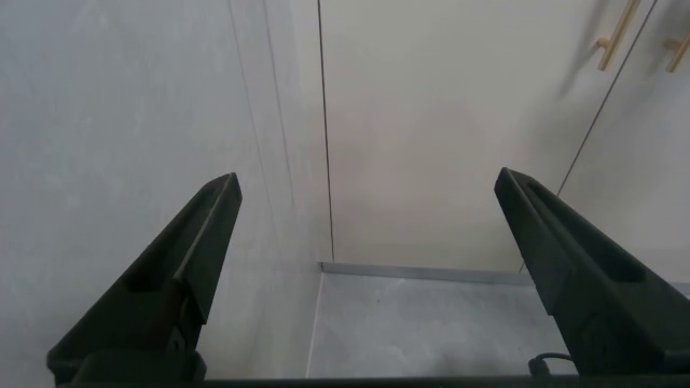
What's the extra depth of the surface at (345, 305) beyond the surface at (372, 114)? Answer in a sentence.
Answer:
Relative to the camera, the surface at (345, 305) is deeper than the surface at (372, 114) by 10.6 in.
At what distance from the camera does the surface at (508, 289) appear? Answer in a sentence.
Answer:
The z-distance from the camera to the surface at (508, 289) is 31.9 in.
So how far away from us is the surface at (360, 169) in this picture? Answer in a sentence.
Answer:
Seen from the camera, the surface at (360, 169) lies at a depth of 23.4 in.
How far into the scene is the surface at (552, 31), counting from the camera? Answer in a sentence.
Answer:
From the lens, the surface at (552, 31) is about 16.3 in away.
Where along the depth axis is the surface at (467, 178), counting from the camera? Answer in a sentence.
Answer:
The distance between the lens and the surface at (467, 178) is 22.6 in.
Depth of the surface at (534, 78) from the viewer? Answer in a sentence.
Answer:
From the lens, the surface at (534, 78) is about 17.8 in away.
